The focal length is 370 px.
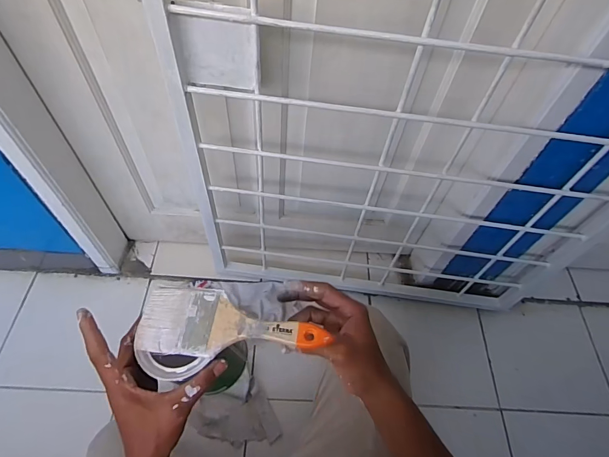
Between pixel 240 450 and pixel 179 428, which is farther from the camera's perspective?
pixel 240 450

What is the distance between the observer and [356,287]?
3.283ft

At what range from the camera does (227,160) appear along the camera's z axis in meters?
0.792

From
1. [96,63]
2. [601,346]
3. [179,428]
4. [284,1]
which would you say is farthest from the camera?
[601,346]

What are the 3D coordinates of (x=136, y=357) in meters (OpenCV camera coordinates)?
(-0.185, 0.141, 0.407)

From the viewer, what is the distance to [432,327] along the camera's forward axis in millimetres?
969

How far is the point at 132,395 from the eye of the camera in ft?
1.226

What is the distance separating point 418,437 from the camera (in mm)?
416

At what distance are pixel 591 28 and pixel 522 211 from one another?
0.334 metres

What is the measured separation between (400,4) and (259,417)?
0.840m

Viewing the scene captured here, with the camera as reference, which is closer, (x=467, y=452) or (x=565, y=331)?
(x=467, y=452)

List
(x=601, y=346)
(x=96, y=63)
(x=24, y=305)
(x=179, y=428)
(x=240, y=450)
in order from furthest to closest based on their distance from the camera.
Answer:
1. (x=601, y=346)
2. (x=24, y=305)
3. (x=240, y=450)
4. (x=96, y=63)
5. (x=179, y=428)

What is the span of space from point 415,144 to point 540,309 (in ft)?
2.124

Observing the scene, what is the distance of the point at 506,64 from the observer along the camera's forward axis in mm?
460

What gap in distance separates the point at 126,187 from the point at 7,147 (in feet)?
0.882

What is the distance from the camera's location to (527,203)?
0.683 m

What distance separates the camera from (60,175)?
30.65 inches

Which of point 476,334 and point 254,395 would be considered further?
point 476,334

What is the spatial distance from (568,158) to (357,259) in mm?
579

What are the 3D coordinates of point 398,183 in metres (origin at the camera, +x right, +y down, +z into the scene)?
(0.213, -0.102, 0.837)

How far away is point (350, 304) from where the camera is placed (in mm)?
434

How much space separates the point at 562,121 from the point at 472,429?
0.707 m

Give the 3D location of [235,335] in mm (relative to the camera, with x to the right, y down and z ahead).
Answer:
(-74, 114, 394)
